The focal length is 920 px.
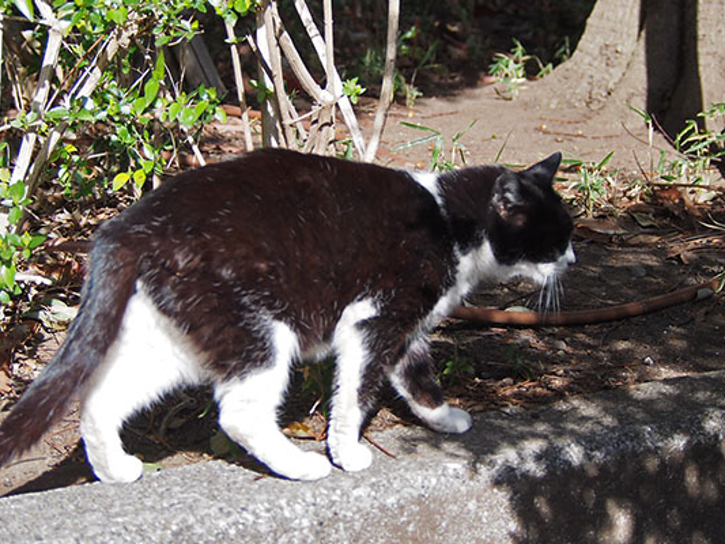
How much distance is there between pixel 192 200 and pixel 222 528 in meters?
0.96

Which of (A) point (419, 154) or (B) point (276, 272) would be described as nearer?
(B) point (276, 272)

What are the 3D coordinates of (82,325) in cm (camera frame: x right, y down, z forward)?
(-82, 16, 266)

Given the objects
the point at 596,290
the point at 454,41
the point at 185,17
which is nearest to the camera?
the point at 596,290

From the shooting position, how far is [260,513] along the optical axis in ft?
8.45

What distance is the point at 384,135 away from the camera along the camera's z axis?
6081 millimetres

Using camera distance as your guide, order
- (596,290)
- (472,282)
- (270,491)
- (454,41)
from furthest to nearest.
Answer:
(454,41), (596,290), (472,282), (270,491)

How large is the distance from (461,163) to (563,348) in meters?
1.81

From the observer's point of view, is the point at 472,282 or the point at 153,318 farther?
the point at 472,282

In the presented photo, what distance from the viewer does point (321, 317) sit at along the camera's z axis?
9.53 ft

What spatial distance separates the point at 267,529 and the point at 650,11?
4879 mm

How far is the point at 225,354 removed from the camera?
2716mm

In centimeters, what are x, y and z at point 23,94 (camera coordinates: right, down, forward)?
(-165, -87, 445)

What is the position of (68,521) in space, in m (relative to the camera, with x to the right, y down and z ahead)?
(-0.79, 0.67, 2.45)

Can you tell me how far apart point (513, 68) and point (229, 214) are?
4905 mm

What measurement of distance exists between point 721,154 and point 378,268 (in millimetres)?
3129

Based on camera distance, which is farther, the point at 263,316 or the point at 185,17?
the point at 185,17

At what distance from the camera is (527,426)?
3.09 meters

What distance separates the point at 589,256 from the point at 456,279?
1748 mm

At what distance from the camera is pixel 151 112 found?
365 cm

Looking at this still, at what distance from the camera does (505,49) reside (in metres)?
8.49

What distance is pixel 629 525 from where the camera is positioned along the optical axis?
3.04m

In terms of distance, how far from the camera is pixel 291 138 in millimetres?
3958
